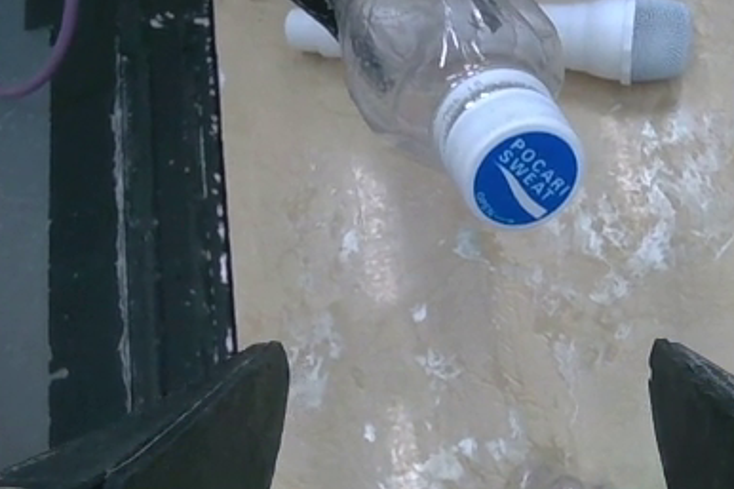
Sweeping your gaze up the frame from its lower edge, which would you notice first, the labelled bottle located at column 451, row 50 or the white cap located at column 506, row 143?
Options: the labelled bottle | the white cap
the white cap
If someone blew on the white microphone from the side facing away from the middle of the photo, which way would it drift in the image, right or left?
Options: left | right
left
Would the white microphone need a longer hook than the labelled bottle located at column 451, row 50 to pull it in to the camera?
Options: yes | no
yes
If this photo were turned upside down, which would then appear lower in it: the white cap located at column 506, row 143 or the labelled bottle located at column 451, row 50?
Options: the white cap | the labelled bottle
the labelled bottle
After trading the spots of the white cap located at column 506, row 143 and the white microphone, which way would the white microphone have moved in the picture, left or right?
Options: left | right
left
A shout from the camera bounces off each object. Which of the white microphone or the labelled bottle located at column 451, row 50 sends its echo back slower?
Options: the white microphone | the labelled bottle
the white microphone
